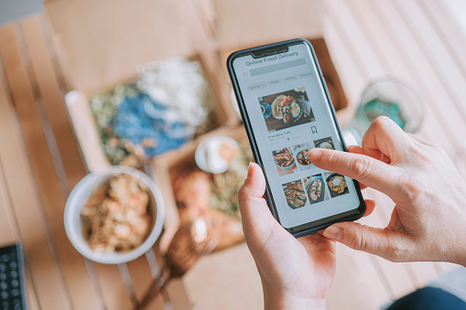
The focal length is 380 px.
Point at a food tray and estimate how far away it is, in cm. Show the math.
Pixel: (91, 128)
Endpoints: (74, 130), (219, 99)
Apparent size = √((219 - 74)² + (130 - 99)²) = 148 px
Real size ≈ 16.8 cm
Distance from the camera = focal length × real size / apparent size = 380 × 16.8 / 148 = 43.1 cm
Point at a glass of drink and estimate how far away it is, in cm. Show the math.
Pixel: (387, 106)
Endpoints: (343, 129), (418, 95)
Apparent size = √((418 - 343)² + (129 - 95)²) = 82 px
Real size ≈ 9.9 cm
Distance from the camera = focal length × real size / apparent size = 380 × 9.9 / 82 = 45.9 cm
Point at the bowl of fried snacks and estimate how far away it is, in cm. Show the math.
Pixel: (114, 215)
Endpoints: (72, 244), (156, 185)
Apparent size = √((156 - 72)² + (244 - 185)²) = 103 px
Real size ≈ 11.4 cm
Distance from the camera = focal length × real size / apparent size = 380 × 11.4 / 103 = 42.1 cm
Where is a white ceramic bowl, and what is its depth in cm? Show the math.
Pixel: (84, 197)
Endpoints: (65, 223), (163, 203)
Apparent size = √((163 - 65)² + (223 - 203)²) = 100 px
Real size ≈ 10.8 cm
Distance from the camera = focal length × real size / apparent size = 380 × 10.8 / 100 = 41.0 cm
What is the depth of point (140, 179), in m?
0.418
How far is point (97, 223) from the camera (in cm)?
43.1
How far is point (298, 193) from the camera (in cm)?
35.1
